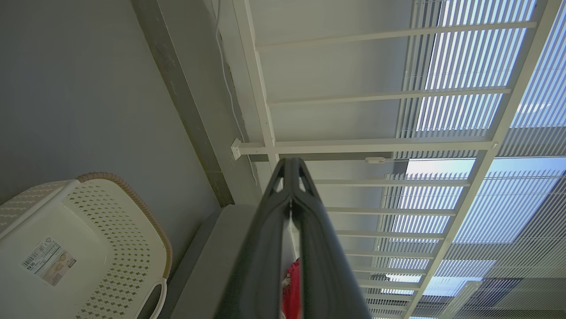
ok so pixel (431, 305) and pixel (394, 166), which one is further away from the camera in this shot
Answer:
pixel (431, 305)
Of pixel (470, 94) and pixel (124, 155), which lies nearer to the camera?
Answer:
pixel (124, 155)
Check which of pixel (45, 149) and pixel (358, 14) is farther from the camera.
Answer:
pixel (358, 14)
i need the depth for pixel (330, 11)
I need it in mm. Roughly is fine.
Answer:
795
